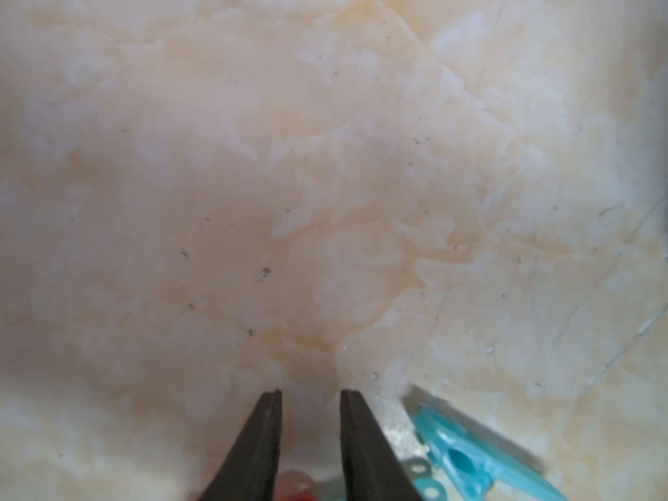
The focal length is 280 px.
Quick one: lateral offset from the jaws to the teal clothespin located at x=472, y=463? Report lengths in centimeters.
right by 5.6 centimeters
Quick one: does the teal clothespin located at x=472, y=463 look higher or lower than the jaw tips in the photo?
lower
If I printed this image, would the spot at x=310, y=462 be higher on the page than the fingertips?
no
